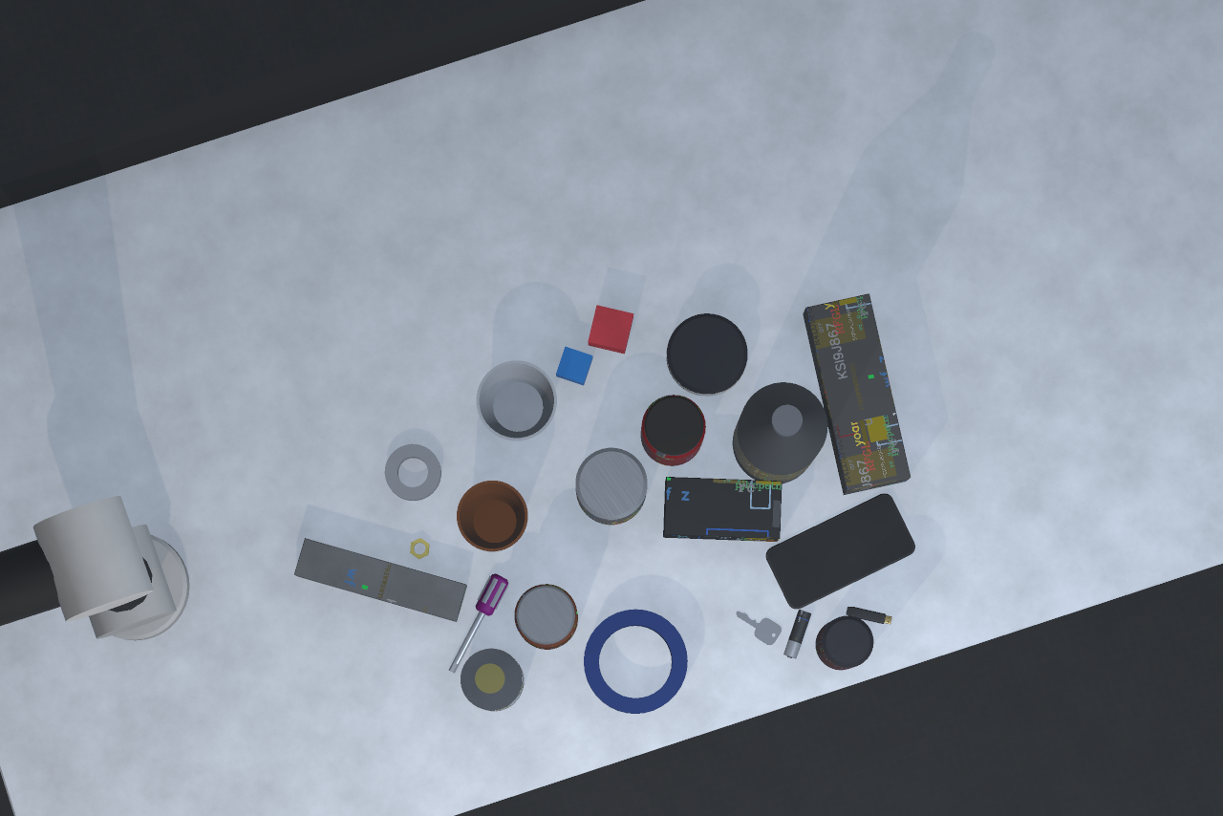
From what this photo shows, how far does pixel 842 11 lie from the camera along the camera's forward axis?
14.763 ft

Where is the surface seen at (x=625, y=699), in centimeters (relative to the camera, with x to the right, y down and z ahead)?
(1.4, 30.2, 439.3)

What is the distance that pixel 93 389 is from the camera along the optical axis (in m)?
4.46

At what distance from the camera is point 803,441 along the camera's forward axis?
419.4 centimetres

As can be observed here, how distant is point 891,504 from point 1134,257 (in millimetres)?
367

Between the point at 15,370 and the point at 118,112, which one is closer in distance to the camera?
the point at 15,370

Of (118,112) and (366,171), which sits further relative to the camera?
(118,112)

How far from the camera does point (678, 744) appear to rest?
5323mm

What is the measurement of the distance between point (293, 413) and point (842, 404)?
0.58 metres

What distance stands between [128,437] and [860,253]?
0.80 meters

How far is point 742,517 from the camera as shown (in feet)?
14.37

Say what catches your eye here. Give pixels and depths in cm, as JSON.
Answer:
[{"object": "box", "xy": [380, 580], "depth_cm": 440.5}, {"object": "block", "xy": [574, 366], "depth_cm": 443.8}]

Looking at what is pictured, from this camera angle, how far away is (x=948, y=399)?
4.47 metres

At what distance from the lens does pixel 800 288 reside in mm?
4476

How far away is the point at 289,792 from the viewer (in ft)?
14.54

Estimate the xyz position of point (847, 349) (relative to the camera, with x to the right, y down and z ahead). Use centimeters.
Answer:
(24.4, -6.1, 440.1)

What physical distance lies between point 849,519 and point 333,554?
21.31 inches
